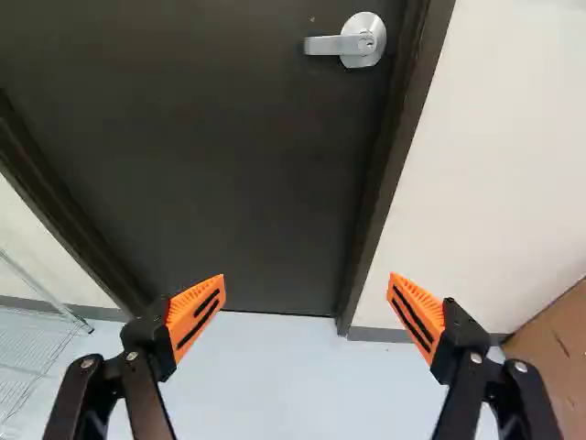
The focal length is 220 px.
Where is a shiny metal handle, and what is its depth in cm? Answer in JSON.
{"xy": [359, 45], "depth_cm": 36.4}
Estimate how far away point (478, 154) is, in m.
0.445
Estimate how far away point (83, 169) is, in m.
0.622
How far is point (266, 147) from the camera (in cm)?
54.8
